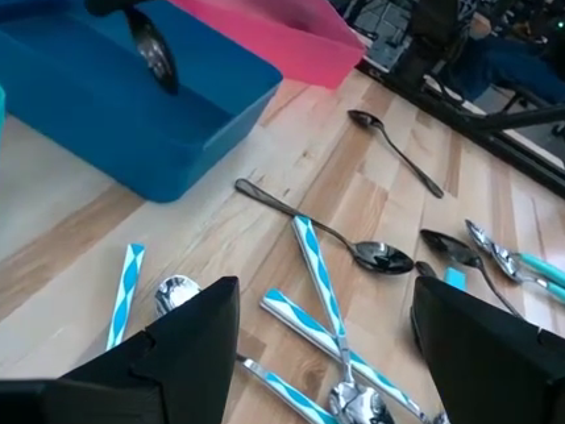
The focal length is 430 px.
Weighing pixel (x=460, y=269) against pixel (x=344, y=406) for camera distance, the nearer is pixel (x=344, y=406).
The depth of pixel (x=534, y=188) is 0.684 metres.
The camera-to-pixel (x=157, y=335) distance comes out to 0.072 metres.
